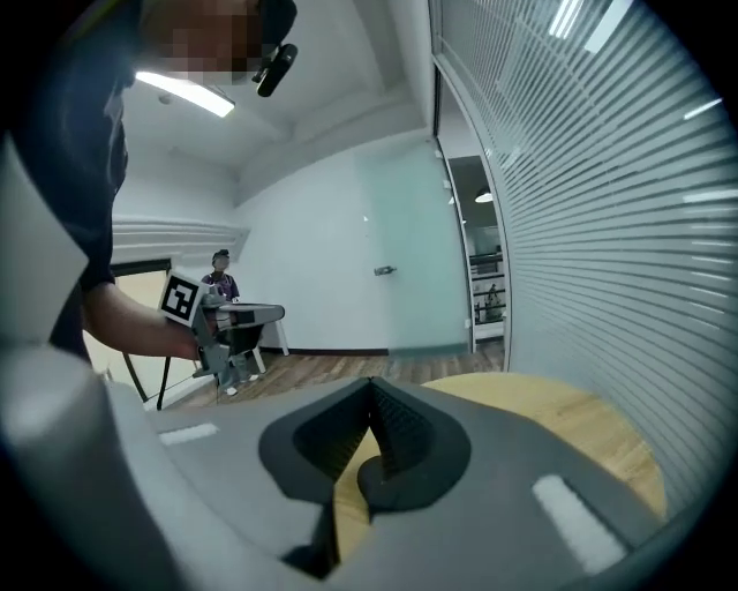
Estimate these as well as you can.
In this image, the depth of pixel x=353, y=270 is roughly 1.85 m.
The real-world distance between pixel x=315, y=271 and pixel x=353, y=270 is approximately 0.49 m.
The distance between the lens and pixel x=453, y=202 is 1.43 m.
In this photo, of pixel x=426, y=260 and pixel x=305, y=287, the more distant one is pixel x=305, y=287.
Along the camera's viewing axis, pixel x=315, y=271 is 1.99 m out.
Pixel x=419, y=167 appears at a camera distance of 1.45 m.
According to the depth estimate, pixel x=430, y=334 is 1.74 m from the camera.
